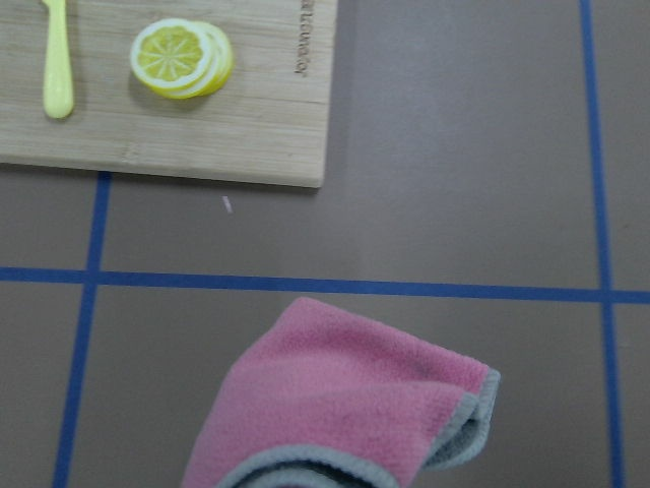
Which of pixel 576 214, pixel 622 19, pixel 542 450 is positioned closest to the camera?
pixel 542 450

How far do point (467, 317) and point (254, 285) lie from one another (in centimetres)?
17.5

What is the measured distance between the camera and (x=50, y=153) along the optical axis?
0.357m

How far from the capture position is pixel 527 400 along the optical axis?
15.03 inches

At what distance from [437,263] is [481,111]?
0.484ft

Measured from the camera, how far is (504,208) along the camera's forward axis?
0.409 meters

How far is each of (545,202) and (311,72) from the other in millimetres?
232

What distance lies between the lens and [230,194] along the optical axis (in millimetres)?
389

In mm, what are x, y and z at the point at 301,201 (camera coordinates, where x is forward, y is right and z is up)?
(393, -21, 34)

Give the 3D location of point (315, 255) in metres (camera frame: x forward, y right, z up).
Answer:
(0.385, -0.009, -0.011)

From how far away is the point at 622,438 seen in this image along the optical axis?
379 millimetres

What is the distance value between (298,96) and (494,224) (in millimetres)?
198

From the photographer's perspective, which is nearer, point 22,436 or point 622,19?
point 22,436

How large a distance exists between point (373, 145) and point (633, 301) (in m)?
0.257

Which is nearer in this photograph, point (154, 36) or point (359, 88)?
point (154, 36)

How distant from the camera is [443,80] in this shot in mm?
426

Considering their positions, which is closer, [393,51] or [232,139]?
[232,139]

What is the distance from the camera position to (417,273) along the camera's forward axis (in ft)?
1.276

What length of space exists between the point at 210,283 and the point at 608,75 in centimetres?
40.5

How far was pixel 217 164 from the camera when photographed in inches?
14.26

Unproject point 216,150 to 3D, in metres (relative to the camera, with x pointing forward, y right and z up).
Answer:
(0.364, -0.085, 0.071)

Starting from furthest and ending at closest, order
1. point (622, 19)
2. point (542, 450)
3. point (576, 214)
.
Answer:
point (622, 19) > point (576, 214) > point (542, 450)

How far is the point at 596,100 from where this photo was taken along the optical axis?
0.431m
